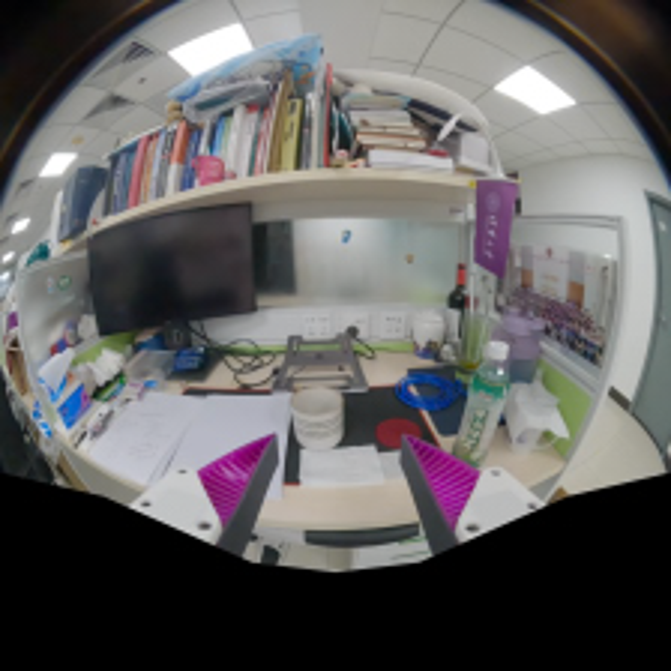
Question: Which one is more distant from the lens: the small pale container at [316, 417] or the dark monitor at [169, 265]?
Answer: the dark monitor

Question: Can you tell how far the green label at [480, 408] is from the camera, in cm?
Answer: 30.4 cm

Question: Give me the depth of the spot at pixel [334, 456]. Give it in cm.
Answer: 40.2 cm

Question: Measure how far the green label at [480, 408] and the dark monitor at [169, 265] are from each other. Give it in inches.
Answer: 30.9 in

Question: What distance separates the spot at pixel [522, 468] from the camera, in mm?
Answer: 306 mm

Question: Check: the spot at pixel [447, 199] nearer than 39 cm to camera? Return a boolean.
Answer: false

